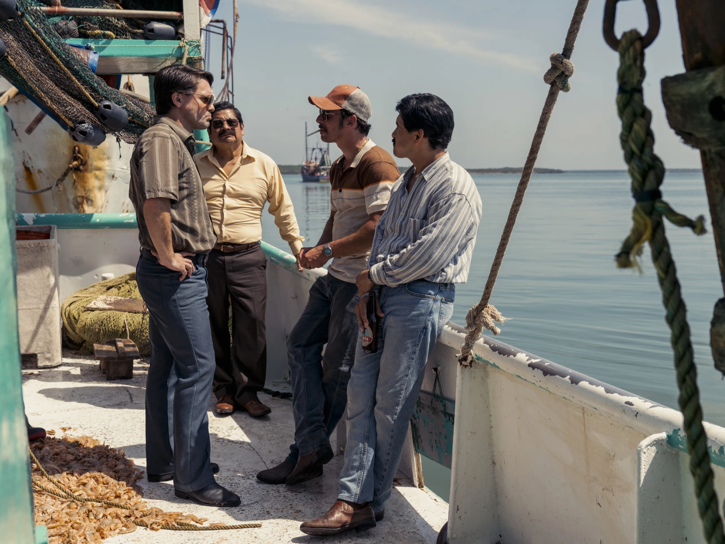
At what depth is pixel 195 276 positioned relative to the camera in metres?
3.14

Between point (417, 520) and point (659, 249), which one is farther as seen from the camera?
point (417, 520)

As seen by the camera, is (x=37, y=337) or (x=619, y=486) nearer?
(x=619, y=486)

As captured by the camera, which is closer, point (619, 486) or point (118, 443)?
point (619, 486)

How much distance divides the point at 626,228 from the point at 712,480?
37.8 meters

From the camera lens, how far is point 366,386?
296 cm

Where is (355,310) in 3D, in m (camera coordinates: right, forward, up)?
(-0.03, 3.05, -0.16)

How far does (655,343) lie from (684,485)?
11.4 m

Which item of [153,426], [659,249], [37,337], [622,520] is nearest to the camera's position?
[659,249]

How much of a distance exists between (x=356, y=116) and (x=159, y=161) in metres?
0.97

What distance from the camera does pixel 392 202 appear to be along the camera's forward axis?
2985 mm

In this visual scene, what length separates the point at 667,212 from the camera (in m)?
1.01

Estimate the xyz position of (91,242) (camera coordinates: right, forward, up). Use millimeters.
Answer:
(-2439, 6414, 270)

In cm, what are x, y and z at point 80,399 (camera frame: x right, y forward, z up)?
(-186, 472, -84)

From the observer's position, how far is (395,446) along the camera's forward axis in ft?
9.52

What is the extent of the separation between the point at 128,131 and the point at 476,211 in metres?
3.63

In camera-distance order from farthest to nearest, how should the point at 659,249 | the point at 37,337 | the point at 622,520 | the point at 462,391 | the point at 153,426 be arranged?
the point at 37,337
the point at 153,426
the point at 462,391
the point at 622,520
the point at 659,249

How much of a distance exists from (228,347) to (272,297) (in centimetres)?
87

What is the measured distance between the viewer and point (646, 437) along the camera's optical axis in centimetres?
194

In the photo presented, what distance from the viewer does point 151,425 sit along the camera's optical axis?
133 inches

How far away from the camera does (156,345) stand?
10.8 ft

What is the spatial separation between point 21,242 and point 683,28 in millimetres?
5482

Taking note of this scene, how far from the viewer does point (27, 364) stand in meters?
5.52
